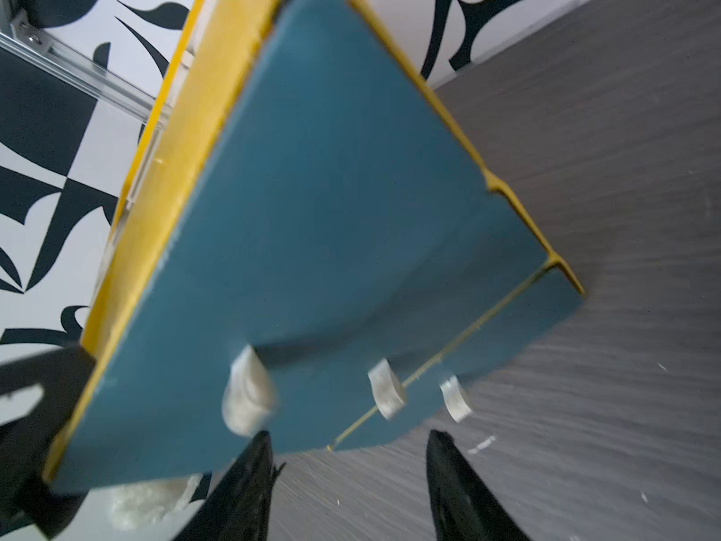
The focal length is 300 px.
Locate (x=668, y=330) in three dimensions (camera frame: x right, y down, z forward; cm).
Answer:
(16.8, 3.1, 16.5)

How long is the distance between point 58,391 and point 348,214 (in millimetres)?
109

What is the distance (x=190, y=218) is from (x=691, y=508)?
0.787 ft

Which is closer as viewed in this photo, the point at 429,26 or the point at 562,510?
the point at 562,510

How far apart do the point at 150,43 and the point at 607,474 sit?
0.636 m

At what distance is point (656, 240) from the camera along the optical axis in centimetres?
17.9

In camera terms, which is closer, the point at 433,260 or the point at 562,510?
the point at 433,260

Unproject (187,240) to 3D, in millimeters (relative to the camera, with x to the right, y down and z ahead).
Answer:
(-39, -6, 68)

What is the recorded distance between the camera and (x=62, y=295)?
42.8 centimetres

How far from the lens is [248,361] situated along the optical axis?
9.8 centimetres

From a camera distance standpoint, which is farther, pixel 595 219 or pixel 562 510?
pixel 595 219

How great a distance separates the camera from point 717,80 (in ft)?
0.595

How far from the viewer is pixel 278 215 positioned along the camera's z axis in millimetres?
71

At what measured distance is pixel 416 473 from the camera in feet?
0.801

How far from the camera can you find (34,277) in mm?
411

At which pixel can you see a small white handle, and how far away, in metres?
[386,389], 0.141 metres

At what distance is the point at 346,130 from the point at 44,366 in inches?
4.69

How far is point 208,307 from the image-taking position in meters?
0.083
